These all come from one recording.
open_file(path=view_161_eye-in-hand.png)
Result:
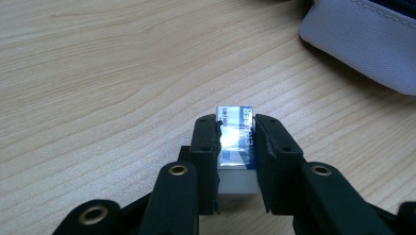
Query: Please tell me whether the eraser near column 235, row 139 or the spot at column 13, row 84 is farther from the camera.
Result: The spot at column 13, row 84
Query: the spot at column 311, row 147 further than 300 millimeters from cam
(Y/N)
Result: N
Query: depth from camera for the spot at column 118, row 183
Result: 106 millimeters
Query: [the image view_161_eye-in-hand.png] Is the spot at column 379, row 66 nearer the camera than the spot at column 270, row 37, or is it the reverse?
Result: The spot at column 379, row 66
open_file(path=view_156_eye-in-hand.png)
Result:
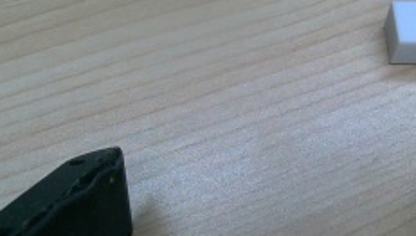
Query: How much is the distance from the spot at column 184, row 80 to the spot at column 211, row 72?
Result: 9 millimeters
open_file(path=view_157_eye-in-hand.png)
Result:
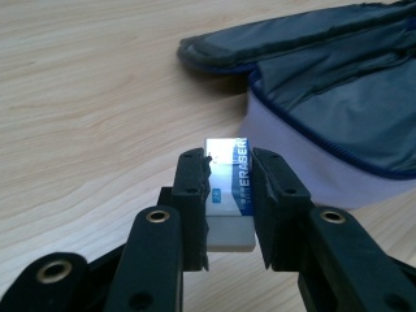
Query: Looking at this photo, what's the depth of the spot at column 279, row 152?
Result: 165 millimeters
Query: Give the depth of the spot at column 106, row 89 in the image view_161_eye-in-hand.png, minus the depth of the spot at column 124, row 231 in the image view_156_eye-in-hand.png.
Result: 41 millimeters
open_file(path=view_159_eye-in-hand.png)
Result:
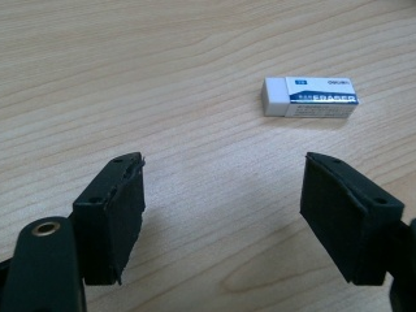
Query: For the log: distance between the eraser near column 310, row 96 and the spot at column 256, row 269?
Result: 83 millimeters
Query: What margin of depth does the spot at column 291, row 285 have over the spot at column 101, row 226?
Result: 38 millimeters
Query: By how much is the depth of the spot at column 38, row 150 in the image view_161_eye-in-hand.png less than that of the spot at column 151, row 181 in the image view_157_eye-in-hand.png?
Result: 66 millimeters
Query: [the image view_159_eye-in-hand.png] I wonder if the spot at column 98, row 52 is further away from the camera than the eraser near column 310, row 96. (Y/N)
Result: Y
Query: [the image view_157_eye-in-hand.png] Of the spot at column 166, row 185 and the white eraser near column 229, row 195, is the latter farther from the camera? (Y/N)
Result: N
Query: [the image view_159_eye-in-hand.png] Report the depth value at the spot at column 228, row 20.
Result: 184 millimeters
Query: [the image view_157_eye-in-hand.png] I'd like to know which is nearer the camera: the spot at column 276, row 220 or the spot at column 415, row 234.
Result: The spot at column 276, row 220
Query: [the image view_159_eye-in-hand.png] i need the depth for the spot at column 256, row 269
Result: 106 millimeters
